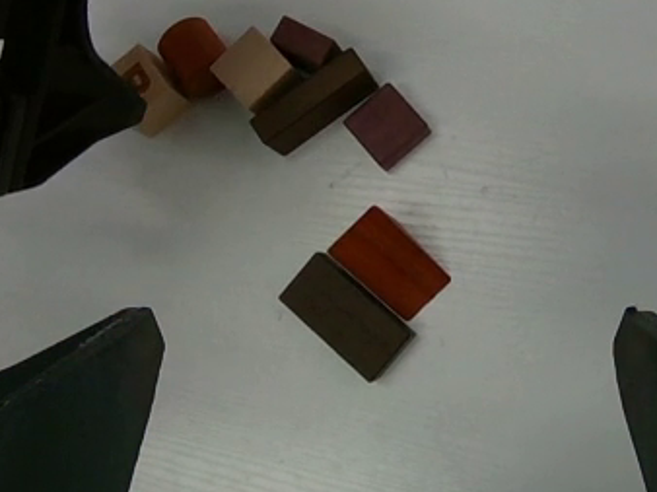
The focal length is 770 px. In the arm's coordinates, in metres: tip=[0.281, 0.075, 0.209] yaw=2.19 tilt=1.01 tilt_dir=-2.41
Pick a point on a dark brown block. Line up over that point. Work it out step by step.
Dark brown block: pixel (343, 316)
Where the gripper would land: (471, 330)
Gap right in the picture ≈ -0.056 m
Gap up in the picture ≈ 0.007 m
Picture right, in the arm's axes = (cos(yaw), sin(yaw)) = (cos(2.19), sin(2.19)) = (-0.580, 0.814)
Picture up, in the arm's axes = (-sin(yaw), cos(yaw)) = (-0.814, -0.580)
Move = gap right * picture right + gap up * picture up = -0.056 * (-0.580, 0.814) + 0.007 * (-0.814, -0.580) = (0.027, -0.050) m
New position = tip + move = (0.281, 0.075) + (0.027, -0.050) = (0.308, 0.025) m
Length of the move = sqrt(0.027^2 + (-0.050)^2) = 0.057 m
Already lined up (within 0.02 m)? 0.057 >= 0.02, so no
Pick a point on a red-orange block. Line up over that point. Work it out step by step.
Red-orange block: pixel (391, 259)
Where the gripper would land: (471, 330)
Gap right in the picture ≈ -0.033 m
Gap up in the picture ≈ 0.032 m
Picture right, in the arm's axes = (cos(yaw), sin(yaw)) = (cos(2.19), sin(2.19)) = (-0.580, 0.814)
Picture up, in the arm's axes = (-sin(yaw), cos(yaw)) = (-0.814, -0.580)
Move = gap right * picture right + gap up * picture up = -0.033 * (-0.580, 0.814) + 0.032 * (-0.814, -0.580) = (-0.007, -0.045) m
New position = tip + move = (0.281, 0.075) + (-0.007, -0.045) = (0.274, 0.030) m
Length of the move = sqrt((-0.007)^2 + (-0.045)^2) = 0.046 m
Already lined up (within 0.02 m)? 0.046 >= 0.02, so no
